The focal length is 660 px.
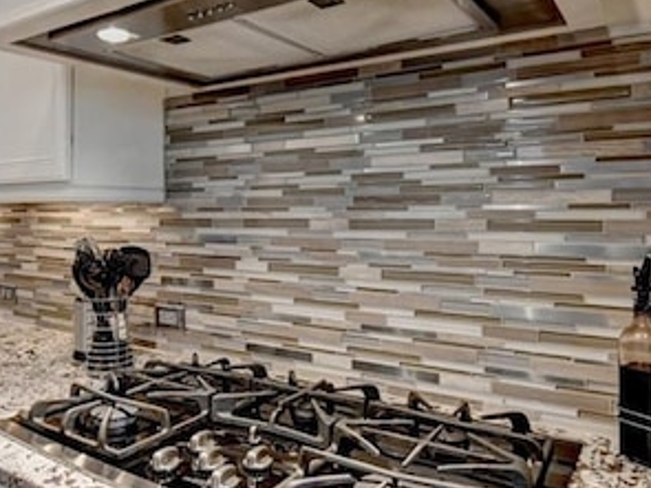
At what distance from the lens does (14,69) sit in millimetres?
1720

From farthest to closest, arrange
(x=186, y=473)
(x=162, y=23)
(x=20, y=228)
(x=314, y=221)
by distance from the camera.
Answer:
1. (x=20, y=228)
2. (x=314, y=221)
3. (x=162, y=23)
4. (x=186, y=473)

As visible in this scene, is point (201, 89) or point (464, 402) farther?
point (201, 89)

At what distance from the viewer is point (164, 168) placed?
184cm

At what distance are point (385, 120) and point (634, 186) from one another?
0.52m

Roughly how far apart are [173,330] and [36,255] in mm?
699

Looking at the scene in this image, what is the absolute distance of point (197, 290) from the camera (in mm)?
1796

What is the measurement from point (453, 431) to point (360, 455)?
18 cm

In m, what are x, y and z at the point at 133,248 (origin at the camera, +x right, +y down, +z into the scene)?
(-0.51, 0.01, 1.70)

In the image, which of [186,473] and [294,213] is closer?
[186,473]

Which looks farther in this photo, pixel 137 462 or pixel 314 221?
pixel 314 221

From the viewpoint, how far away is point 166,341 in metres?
1.84

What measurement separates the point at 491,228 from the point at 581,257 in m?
0.17

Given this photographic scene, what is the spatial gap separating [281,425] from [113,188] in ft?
2.70

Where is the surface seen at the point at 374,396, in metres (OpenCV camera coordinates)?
(0.09, 0.29, 1.28)

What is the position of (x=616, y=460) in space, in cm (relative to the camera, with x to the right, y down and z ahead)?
(46, 34, 109)

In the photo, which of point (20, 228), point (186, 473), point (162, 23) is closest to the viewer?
point (186, 473)

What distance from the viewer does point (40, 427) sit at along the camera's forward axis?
47.2 inches

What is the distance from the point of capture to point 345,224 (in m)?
1.50

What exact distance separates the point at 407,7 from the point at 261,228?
73 centimetres

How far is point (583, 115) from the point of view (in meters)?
1.20

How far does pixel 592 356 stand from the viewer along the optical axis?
1.22m

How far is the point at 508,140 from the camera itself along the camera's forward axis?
1.28 m
